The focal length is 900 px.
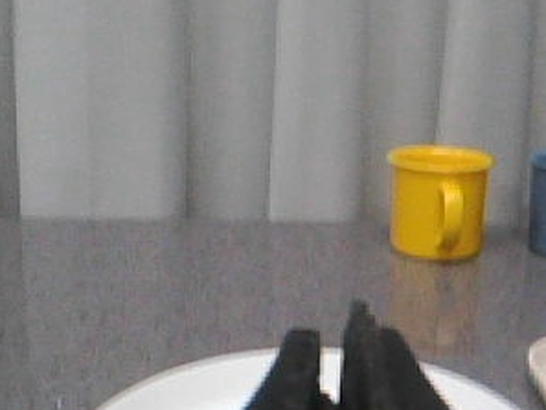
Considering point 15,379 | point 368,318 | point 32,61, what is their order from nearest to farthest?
1. point 368,318
2. point 15,379
3. point 32,61

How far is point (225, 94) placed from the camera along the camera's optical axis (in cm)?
72.7

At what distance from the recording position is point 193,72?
72.3 centimetres

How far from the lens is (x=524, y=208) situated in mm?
742

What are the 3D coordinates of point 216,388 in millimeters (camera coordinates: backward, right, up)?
(-407, -25, -82)

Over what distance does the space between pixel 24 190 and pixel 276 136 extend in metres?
0.202

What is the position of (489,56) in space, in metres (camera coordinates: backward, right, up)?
(-0.713, 0.175, 0.120)

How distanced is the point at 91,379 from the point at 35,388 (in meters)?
0.026

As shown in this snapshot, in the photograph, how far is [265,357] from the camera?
0.424 meters

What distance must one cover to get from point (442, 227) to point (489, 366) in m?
0.176

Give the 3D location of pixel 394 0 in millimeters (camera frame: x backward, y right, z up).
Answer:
(-714, 97, 163)

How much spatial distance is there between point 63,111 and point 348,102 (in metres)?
0.222

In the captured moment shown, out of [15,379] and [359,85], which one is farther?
[359,85]

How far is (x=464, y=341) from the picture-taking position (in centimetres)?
49.4

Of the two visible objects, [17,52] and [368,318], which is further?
[17,52]

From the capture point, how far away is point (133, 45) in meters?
0.702

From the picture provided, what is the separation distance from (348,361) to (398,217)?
0.519m

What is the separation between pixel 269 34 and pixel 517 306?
0.987 ft

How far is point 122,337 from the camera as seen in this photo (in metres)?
0.501

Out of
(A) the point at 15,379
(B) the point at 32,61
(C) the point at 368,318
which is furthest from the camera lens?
(B) the point at 32,61

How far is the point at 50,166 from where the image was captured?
725 millimetres

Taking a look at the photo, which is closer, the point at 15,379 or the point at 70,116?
the point at 15,379

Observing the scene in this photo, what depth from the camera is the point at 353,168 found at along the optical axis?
737 millimetres
